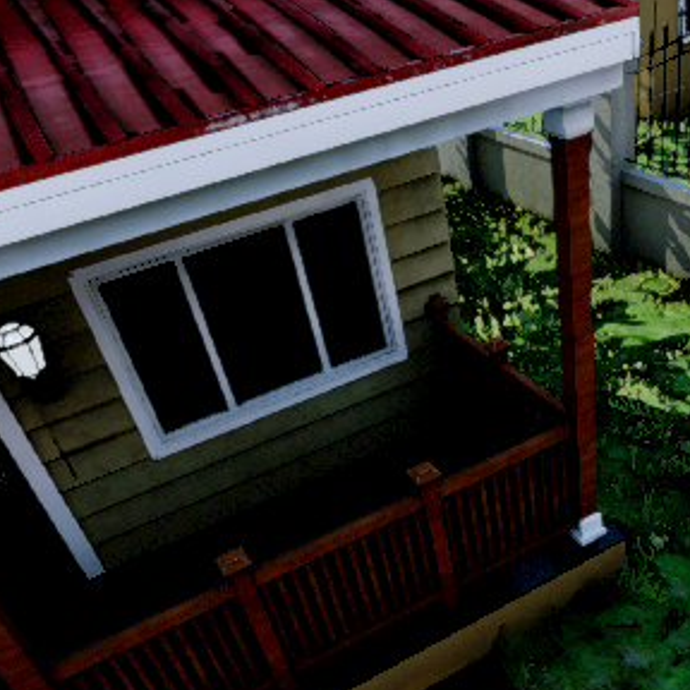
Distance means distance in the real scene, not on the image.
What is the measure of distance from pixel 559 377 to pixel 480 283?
2277mm

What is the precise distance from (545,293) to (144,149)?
6.62 m

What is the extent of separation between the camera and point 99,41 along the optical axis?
3.52 m

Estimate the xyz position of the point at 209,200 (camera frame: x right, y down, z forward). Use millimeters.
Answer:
(-463, -497, 2980)

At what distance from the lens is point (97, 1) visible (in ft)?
12.7

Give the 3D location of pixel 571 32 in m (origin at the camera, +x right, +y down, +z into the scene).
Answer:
(0.94, -1.24, 3.21)

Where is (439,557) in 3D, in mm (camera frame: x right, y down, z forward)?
(570, 1265, 4366)

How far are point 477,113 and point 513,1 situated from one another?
2.00 feet

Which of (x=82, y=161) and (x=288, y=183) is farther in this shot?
(x=288, y=183)

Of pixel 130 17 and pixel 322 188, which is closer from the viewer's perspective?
pixel 130 17

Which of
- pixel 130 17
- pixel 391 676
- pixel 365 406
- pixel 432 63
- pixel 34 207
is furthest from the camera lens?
pixel 365 406

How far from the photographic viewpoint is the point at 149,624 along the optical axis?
3.78 meters

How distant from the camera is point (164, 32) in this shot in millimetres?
3546

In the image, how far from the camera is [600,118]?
8.63 meters

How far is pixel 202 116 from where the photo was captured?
290 cm

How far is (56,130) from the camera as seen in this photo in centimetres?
292

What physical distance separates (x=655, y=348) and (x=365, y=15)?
5.03m

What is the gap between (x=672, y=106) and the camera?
44.0 ft

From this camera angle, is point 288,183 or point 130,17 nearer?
point 288,183

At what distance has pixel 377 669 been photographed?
14.1 feet

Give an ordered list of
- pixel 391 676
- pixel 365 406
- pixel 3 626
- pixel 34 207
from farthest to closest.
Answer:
pixel 365 406 → pixel 391 676 → pixel 3 626 → pixel 34 207

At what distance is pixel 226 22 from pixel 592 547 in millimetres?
3580

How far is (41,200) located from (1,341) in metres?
2.08
